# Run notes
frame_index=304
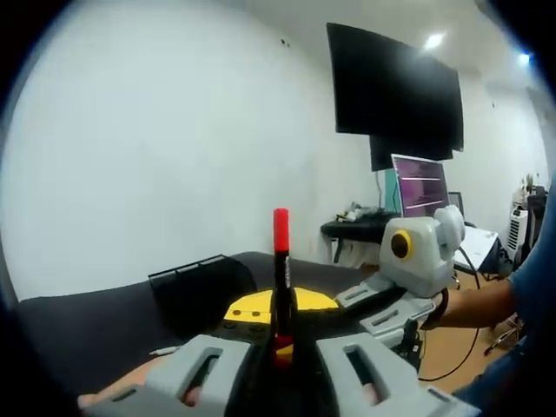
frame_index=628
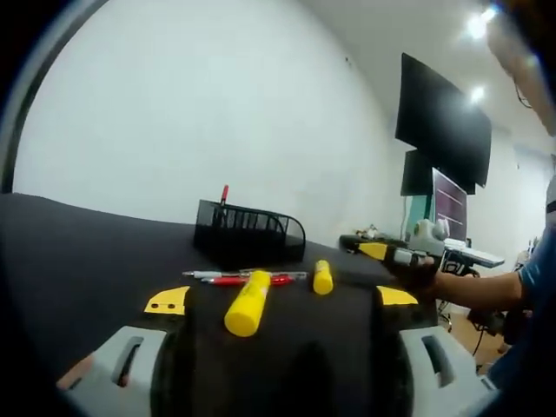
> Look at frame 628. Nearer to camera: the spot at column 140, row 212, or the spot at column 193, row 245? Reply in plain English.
The spot at column 193, row 245, I think.
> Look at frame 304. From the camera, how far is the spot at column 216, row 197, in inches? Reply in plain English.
It's 28.8 inches away.
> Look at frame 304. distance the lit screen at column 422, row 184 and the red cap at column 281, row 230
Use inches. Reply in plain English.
approx 22.1 inches
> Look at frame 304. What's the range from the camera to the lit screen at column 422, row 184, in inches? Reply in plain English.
17.7 inches from the camera.
